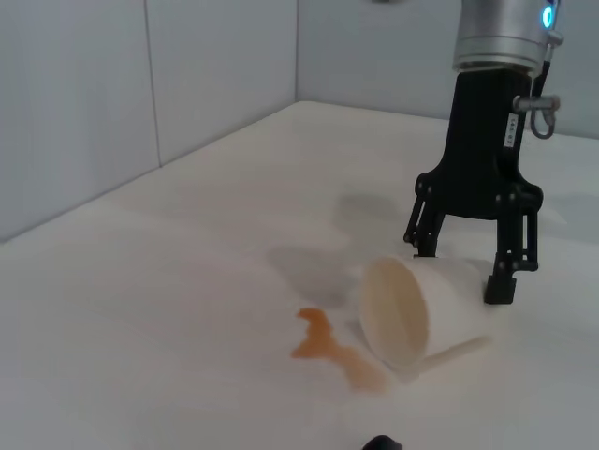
The white paper cup at (423, 308) has a width of 62 millimetres.
The longest visible dimension of the white paper cup at (423, 308) is 88 millimetres.
From where the picture was taken, the stain at (319, 346) is about 392 millimetres away.
